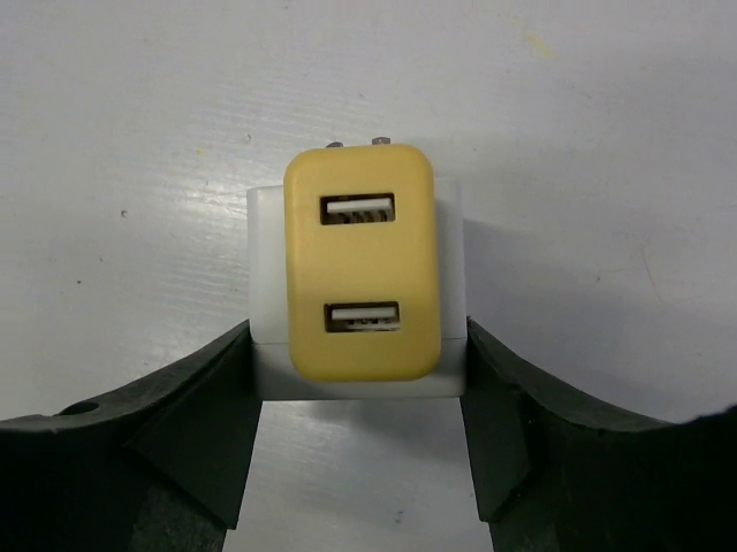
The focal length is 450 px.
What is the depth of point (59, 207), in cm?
19.8
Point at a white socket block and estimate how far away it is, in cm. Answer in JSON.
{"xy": [280, 382], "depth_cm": 12.1}
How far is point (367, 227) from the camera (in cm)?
10.1
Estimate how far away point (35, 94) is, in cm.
20.0
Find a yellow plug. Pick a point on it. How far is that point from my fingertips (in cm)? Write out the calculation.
Where the fingertips would meet: pixel (361, 329), depth ≈ 14.9 cm
Yellow plug: pixel (359, 204), depth ≈ 10.2 cm
Forward = object depth − fingertip depth = 10.2 − 14.9 = -4.7 cm
Right of the fingertips ≈ 0.1 cm
Down from the fingertips ≈ -3.4 cm
Straight-line distance = √(forward² + right² + down²) = √((-4.7)² + 0.1² + (-3.4)²) = 5.8 cm
